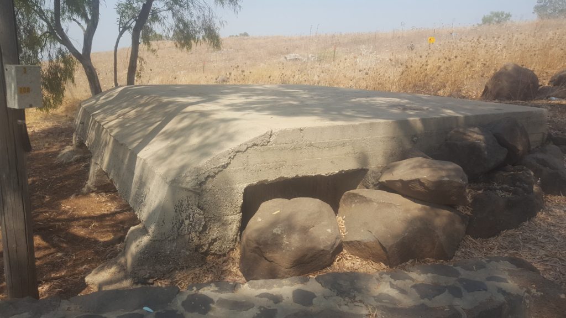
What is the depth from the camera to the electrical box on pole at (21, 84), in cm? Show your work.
Opposite edges: (22, 64), (22, 109)
Real span parallel to the image plane ≈ 30.0 cm
Apparent span = 109 - 64 = 45 px
Focal length ≈ 440 px
Depth = focal length · real span / apparent span = 440 · 30.0 / 45 = 293.3 cm
